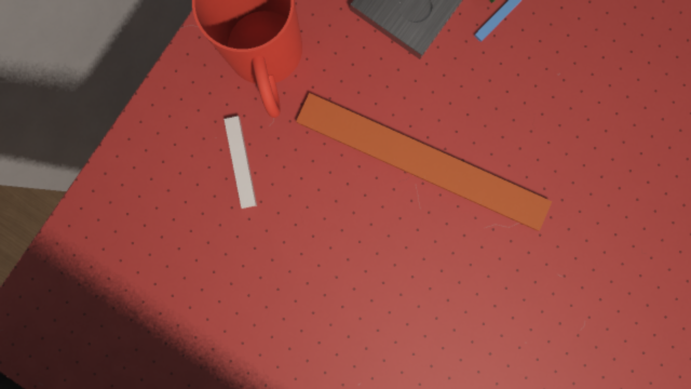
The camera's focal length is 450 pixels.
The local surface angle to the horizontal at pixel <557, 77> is 0 degrees.
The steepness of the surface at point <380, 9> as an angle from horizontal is 0 degrees.
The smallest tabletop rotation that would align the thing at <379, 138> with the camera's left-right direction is 24 degrees.
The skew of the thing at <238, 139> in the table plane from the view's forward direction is 11 degrees.
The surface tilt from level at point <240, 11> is 88 degrees.
